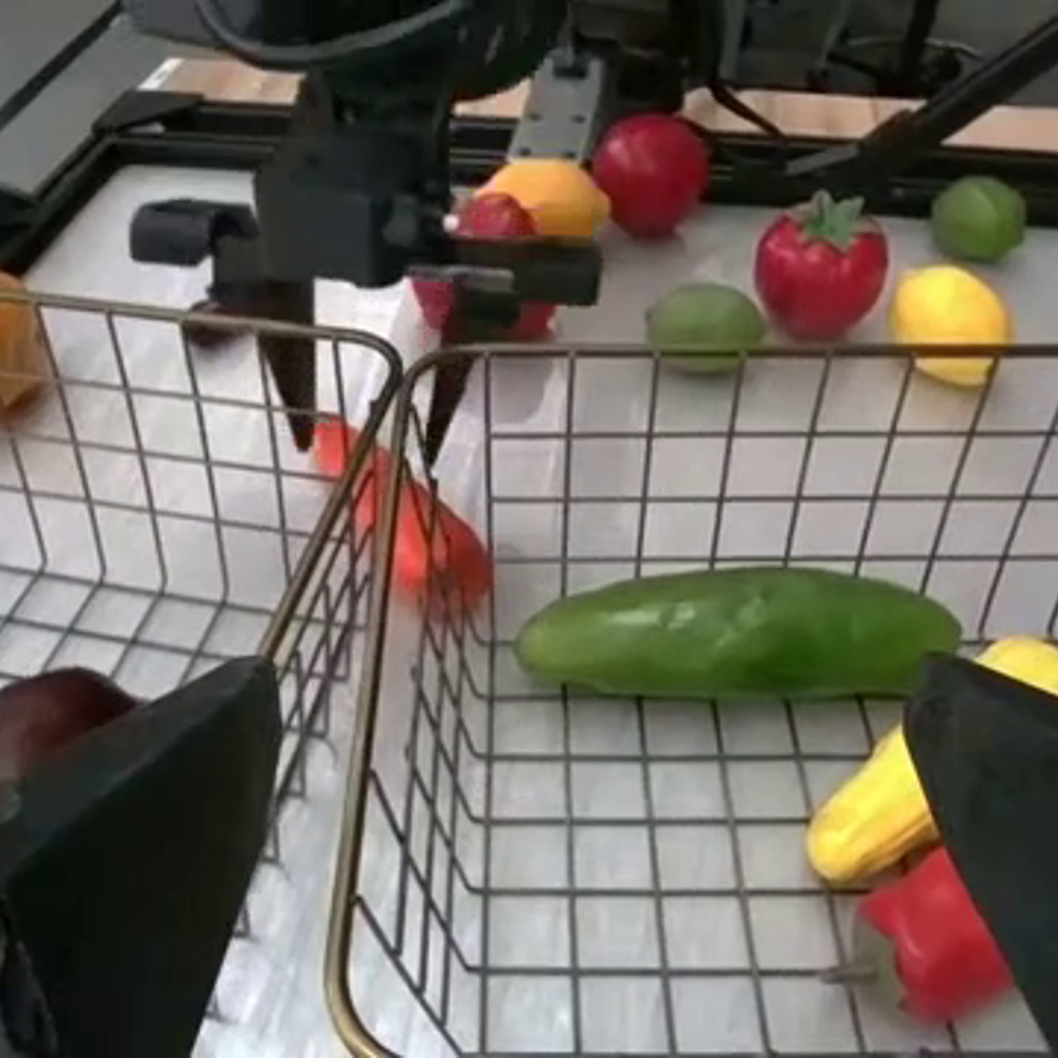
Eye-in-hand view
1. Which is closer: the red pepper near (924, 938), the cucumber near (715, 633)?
the red pepper
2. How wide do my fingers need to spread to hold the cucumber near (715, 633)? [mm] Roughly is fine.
about 46 mm
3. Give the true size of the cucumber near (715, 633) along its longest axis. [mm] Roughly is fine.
about 161 mm
